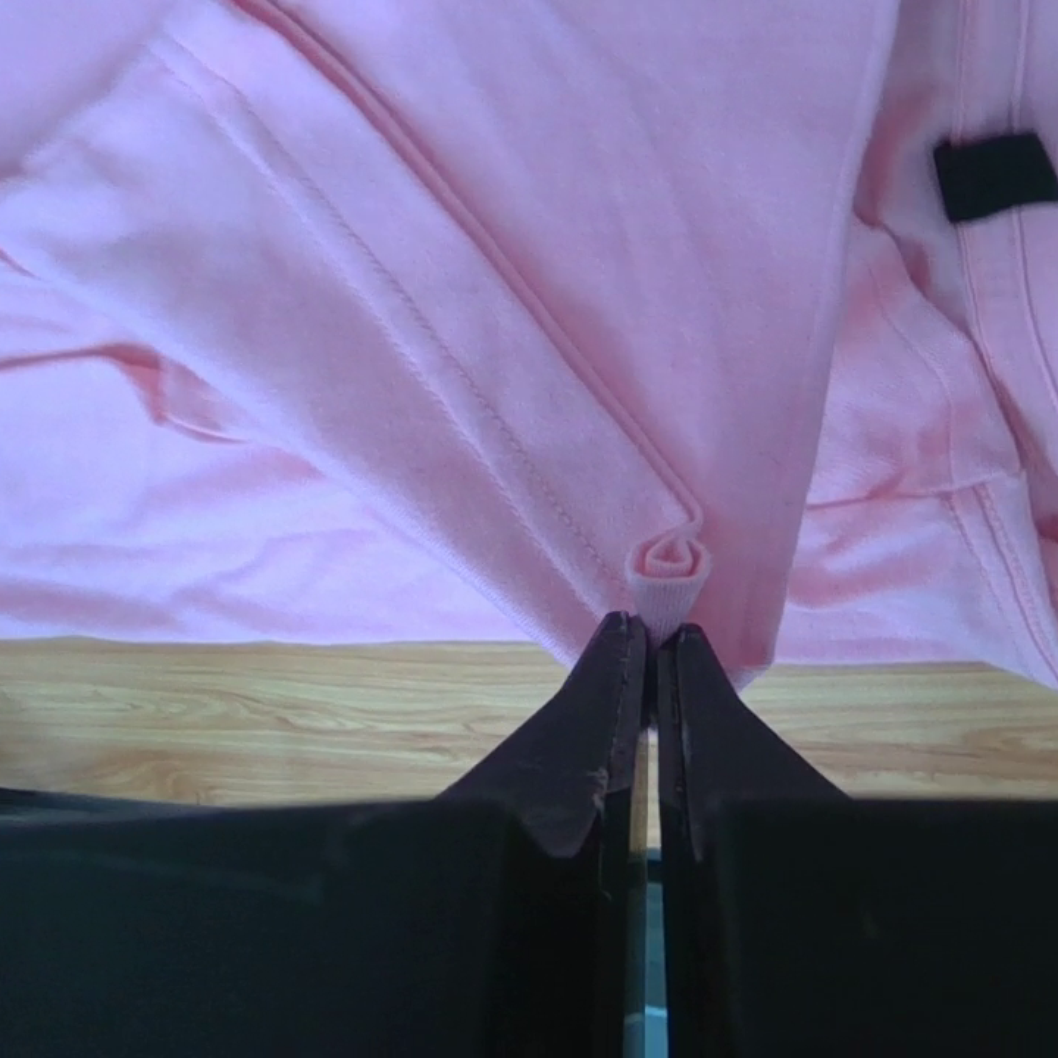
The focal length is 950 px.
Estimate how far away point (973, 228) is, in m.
0.170
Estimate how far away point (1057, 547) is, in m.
0.201
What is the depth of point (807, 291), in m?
0.185
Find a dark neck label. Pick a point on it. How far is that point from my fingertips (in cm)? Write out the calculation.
Where the fingertips would meet: pixel (655, 635), depth ≈ 14.9 cm
Dark neck label: pixel (997, 178), depth ≈ 16.2 cm
Ahead = object depth − fingertip depth = 16.2 − 14.9 = 1.3 cm
Right of the fingertips ≈ 5.9 cm
Down from the fingertips ≈ -7.7 cm
Distance = √(ahead² + right² + down²) = √(1.3² + 5.9² + (-7.7)²) = 9.8 cm
